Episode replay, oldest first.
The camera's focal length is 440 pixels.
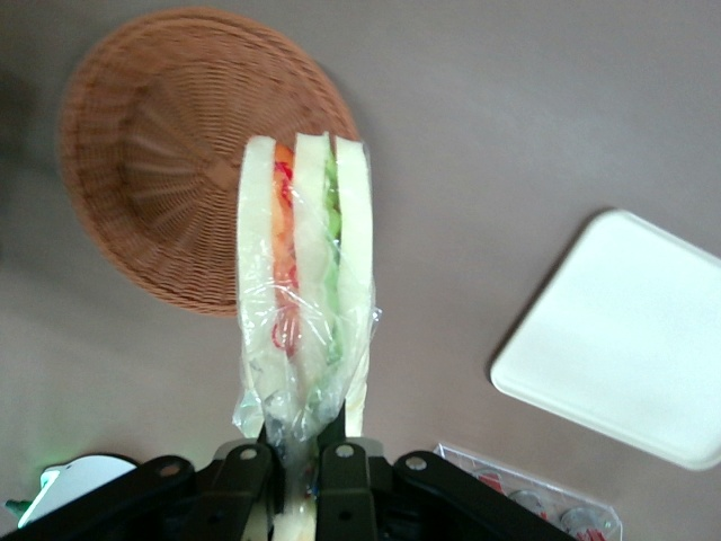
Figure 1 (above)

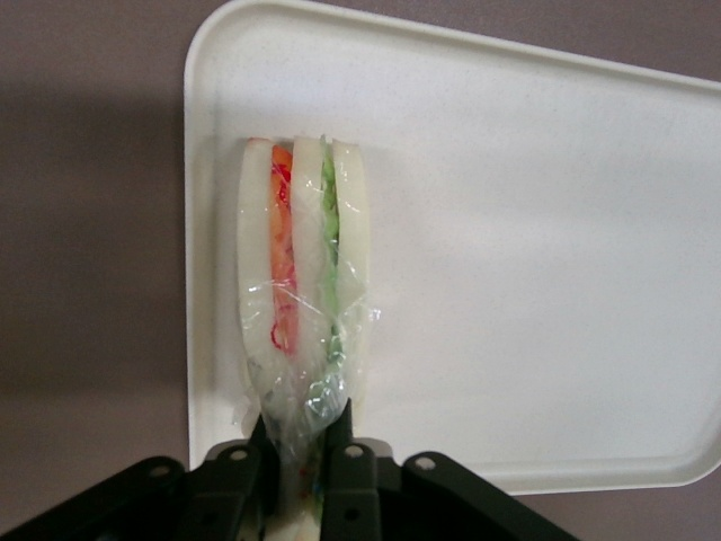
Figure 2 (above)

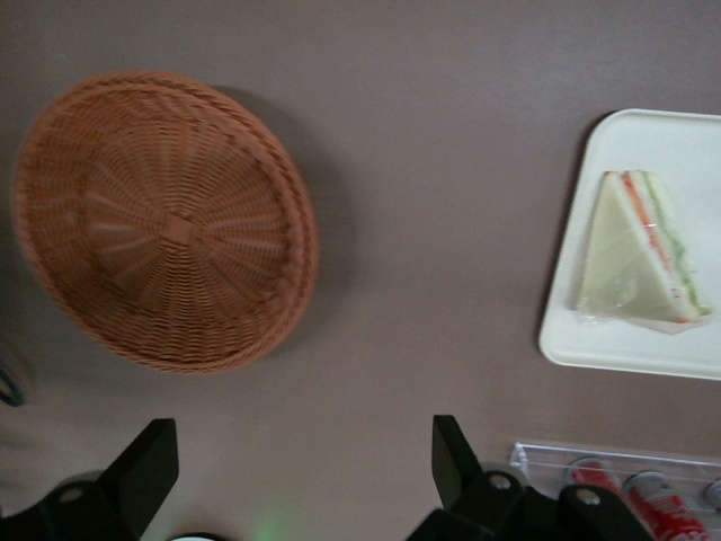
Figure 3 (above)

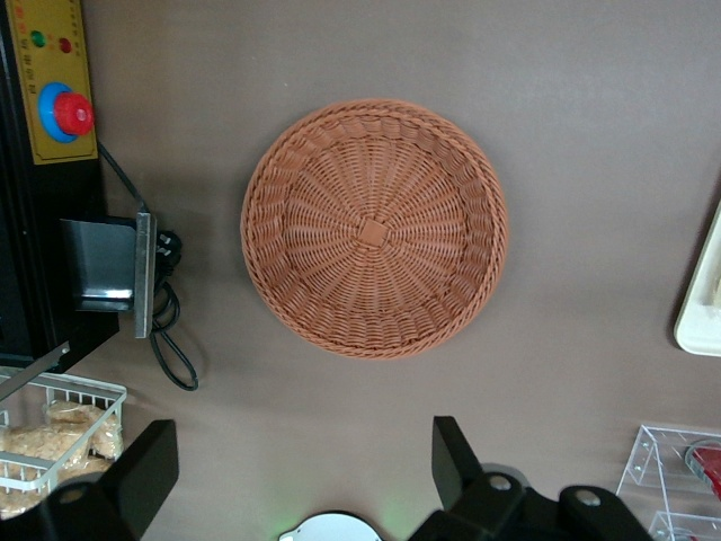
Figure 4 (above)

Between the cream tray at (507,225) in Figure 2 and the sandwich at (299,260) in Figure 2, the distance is 12.9 cm.
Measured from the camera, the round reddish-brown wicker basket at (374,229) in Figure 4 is 51.5 cm away.
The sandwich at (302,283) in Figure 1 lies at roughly 12.8 cm from the camera.
